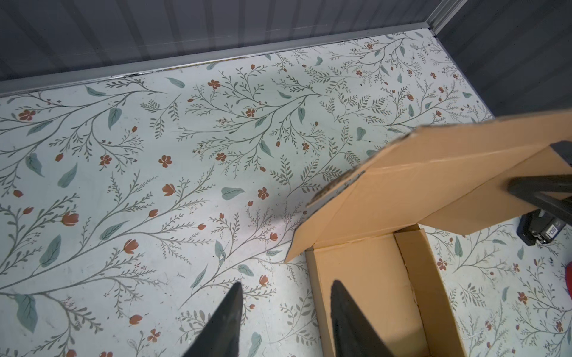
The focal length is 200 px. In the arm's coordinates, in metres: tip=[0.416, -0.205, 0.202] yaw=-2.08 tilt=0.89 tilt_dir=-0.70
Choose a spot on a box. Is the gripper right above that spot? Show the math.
Box: at (436, 179)
Where the gripper would land: (253, 276)
Gap right in the picture ≈ 0.131 m
Gap up in the picture ≈ 0.072 m
Picture right, in the arm's axes = (cos(yaw), sin(yaw)) = (cos(-2.08), sin(-2.08)) = (-0.487, -0.873)
Picture up, in the arm's axes = (-sin(yaw), cos(yaw)) = (0.873, -0.487)
Move = gap right * picture right + gap up * picture up = 0.131 * (-0.487, -0.873) + 0.072 * (0.873, -0.487) = (-0.001, -0.149) m
Target = tip + move = (0.416, -0.205) + (-0.001, -0.149) = (0.415, -0.354) m
Distance to move = sqrt((-0.001)^2 + (-0.149)^2) = 0.149 m
Lined up (within 0.02 m)? 0.149 >= 0.02, so no
